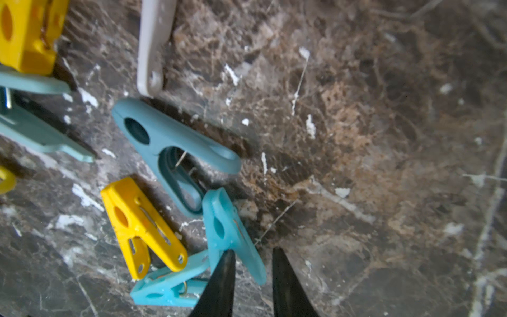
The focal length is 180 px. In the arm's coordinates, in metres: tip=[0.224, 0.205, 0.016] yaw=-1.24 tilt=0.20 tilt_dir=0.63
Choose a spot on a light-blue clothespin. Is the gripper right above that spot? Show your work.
Light-blue clothespin: at (227, 227)
Going straight down, the gripper lands at: (253, 258)
Gap right in the picture ≈ -0.013 m
Gap up in the picture ≈ 0.021 m
Picture right, in the arm's axes = (cos(yaw), sin(yaw)) = (cos(-1.24), sin(-1.24)) = (0.325, -0.946)
Picture up, in the arm's axes = (-sin(yaw), cos(yaw)) = (0.946, 0.325)
Move = gap right × picture right + gap up × picture up = -0.013 × (0.325, -0.946) + 0.021 × (0.946, 0.325) = (0.016, 0.019) m
New position = tip + move = (0.224, 0.205) + (0.016, 0.019) = (0.240, 0.224) m
Length of the move = √(0.016² + 0.019²) = 0.025 m
Lined up (within 0.02 m)? 0.025 ≥ 0.02, so no
